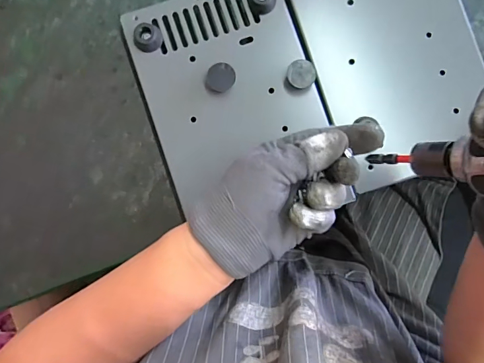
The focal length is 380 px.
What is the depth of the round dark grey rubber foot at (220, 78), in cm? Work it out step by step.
Edges: (220, 62), (220, 94)
True size ≈ 2.9 cm
Size in pixels = 94 - 62 = 32 px
Distance from the camera = focal length * true size / size in pixels = 380 * 2.9 / 32 = 34.4 cm
